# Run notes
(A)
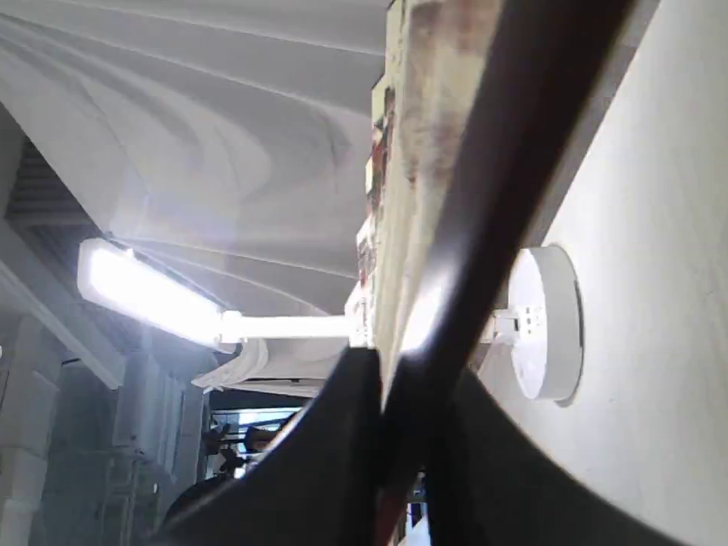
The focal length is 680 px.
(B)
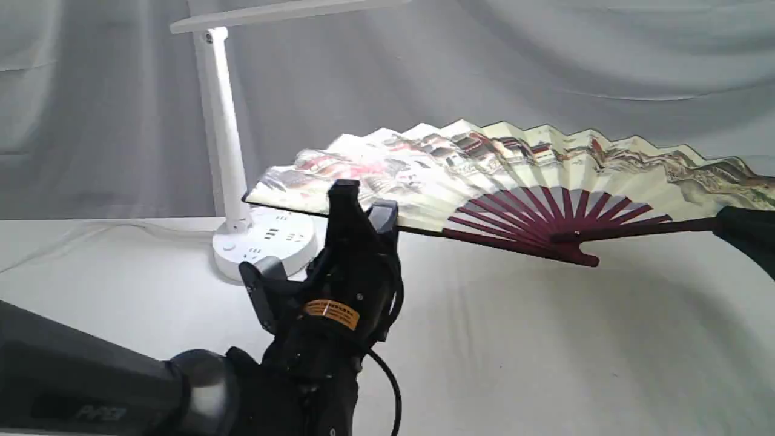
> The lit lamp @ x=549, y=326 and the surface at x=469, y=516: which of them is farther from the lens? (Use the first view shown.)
lit lamp @ x=549, y=326
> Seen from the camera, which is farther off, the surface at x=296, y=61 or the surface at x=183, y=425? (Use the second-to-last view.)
surface at x=183, y=425
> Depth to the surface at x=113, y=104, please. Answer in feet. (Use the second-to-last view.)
5.7
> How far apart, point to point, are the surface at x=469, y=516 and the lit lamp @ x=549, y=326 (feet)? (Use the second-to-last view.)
1.7
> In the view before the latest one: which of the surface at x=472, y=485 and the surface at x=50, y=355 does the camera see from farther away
surface at x=50, y=355
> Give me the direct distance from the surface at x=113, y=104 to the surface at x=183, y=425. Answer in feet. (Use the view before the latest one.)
13.2
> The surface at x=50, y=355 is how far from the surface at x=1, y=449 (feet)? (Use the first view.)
2.1
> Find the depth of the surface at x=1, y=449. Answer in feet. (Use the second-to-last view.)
12.9
